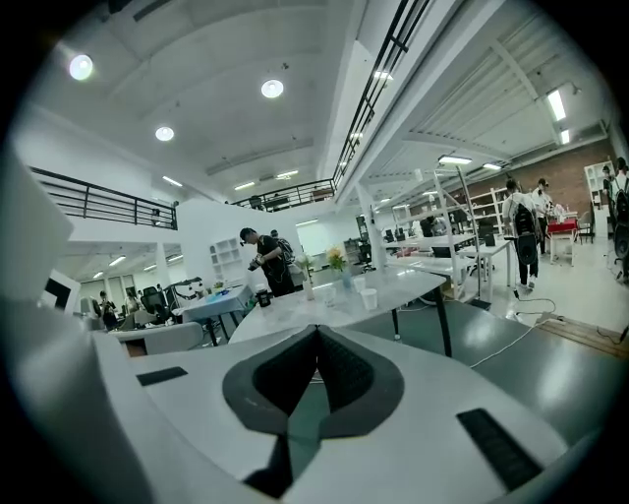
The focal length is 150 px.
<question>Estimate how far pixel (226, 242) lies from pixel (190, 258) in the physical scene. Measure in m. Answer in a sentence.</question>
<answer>The 3D distance between pixel (190, 258) and pixel (226, 242) comes to 1.30 m.</answer>
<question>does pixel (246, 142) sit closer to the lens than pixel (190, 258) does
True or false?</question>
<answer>False.</answer>
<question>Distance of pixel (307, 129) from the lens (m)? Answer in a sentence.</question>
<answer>The z-distance from the camera to pixel (307, 129) is 4.70 m.</answer>
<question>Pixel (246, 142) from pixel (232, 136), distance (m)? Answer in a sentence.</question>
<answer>Between pixel (246, 142) and pixel (232, 136), the distance is 0.60 m.</answer>
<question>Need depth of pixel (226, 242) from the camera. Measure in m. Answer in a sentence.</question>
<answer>Seen from the camera, pixel (226, 242) lies at a depth of 3.86 m.</answer>
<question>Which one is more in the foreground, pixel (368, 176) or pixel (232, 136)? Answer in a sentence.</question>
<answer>Comparing how far pixel (368, 176) and pixel (232, 136) are from the camera, the nearer is pixel (368, 176).</answer>
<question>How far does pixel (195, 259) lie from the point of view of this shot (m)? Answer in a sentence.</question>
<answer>From the lens, pixel (195, 259) is about 3.67 m away.</answer>
